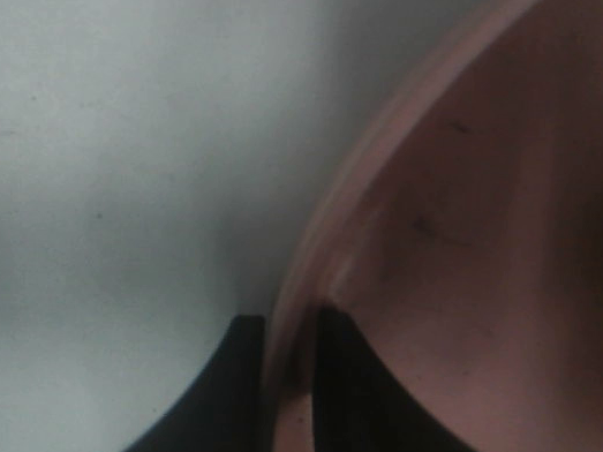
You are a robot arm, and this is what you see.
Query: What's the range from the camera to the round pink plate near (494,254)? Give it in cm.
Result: 12.3 cm
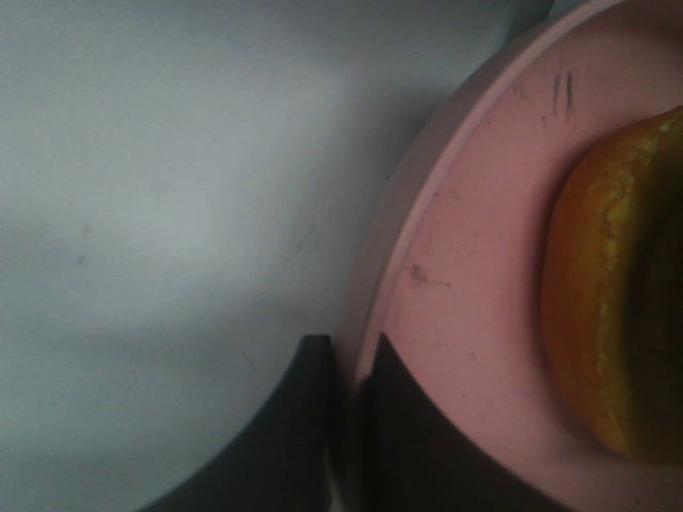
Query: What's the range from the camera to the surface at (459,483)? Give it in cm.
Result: 6.5 cm
